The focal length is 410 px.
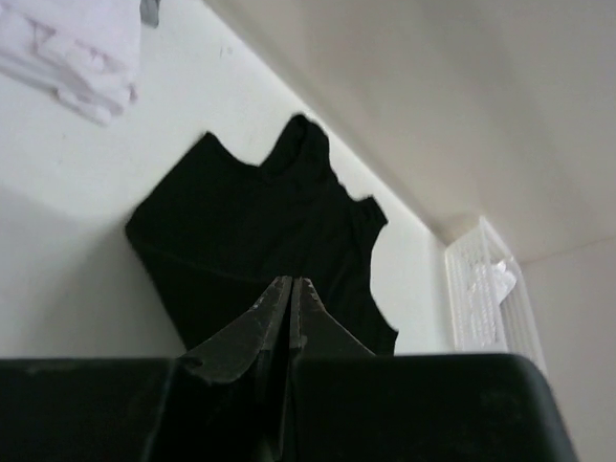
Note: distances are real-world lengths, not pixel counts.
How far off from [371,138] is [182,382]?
766mm

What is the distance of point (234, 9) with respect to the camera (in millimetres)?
607

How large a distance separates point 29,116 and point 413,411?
1.311ft

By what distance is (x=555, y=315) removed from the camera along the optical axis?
0.910 meters

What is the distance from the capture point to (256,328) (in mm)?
93

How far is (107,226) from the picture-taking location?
35.0 centimetres

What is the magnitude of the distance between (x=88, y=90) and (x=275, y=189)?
0.805 feet

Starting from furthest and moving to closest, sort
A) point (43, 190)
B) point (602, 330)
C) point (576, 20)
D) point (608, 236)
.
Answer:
1. point (608, 236)
2. point (602, 330)
3. point (576, 20)
4. point (43, 190)

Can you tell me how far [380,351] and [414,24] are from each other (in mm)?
478

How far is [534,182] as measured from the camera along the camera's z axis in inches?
31.95

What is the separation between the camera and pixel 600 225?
886mm

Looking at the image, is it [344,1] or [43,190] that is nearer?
[43,190]

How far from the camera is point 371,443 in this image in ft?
0.094

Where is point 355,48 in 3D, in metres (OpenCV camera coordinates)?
(0.074, -0.281, 0.636)

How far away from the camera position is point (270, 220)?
20.14 inches

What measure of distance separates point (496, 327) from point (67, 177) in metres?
0.848

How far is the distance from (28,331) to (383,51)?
586 millimetres

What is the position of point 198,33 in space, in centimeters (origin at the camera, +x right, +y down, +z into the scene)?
(-14.4, -26.1, 54.0)

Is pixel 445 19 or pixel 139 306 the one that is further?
pixel 445 19

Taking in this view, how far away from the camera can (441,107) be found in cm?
70.1

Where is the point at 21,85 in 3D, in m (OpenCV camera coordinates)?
(-0.238, -0.121, 0.337)

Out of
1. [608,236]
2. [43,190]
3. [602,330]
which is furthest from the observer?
[608,236]

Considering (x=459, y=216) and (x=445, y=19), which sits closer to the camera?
(x=445, y=19)
